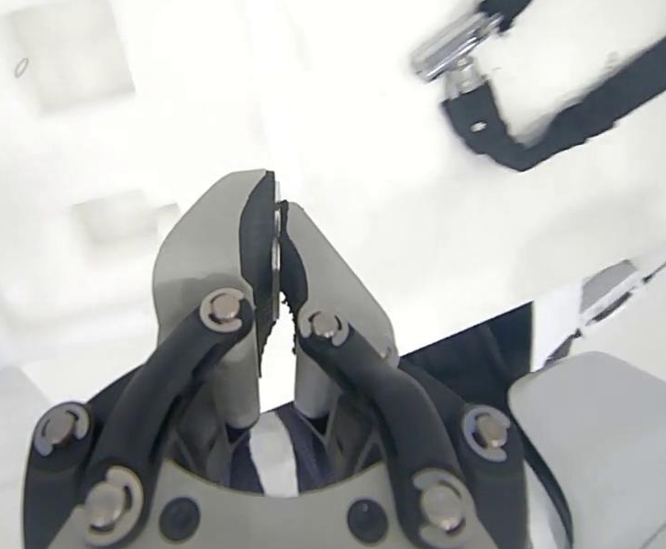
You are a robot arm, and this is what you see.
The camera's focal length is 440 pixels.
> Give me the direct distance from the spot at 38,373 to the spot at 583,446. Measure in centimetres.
Estimated: 49.2 centimetres.
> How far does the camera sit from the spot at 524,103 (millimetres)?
About 312 millimetres.
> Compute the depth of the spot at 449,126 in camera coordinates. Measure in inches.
11.9 inches, roughly.
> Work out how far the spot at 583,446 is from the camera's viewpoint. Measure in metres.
Looks like 0.474 metres.
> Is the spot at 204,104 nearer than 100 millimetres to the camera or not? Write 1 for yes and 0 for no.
0
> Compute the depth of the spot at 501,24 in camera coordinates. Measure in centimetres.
Roughly 25.1 centimetres.
